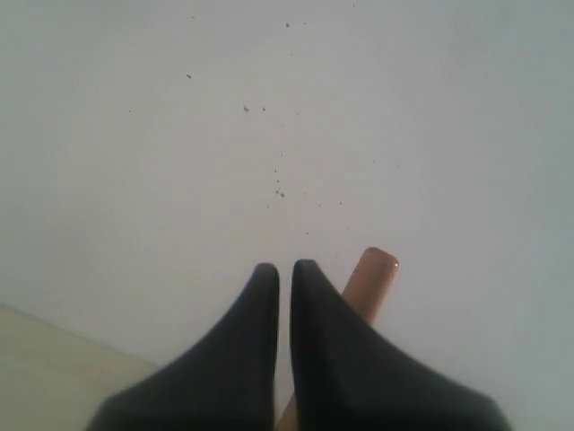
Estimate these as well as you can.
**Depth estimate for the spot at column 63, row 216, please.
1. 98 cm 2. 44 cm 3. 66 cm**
3. 66 cm

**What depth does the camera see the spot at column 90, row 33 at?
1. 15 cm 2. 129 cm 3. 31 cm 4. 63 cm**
4. 63 cm

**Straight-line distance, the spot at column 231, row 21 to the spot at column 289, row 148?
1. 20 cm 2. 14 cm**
1. 20 cm

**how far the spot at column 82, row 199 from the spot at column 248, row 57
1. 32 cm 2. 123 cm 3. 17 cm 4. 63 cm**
1. 32 cm

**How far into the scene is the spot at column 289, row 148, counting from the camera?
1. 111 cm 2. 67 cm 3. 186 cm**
2. 67 cm

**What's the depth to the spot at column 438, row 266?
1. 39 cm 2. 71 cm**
2. 71 cm

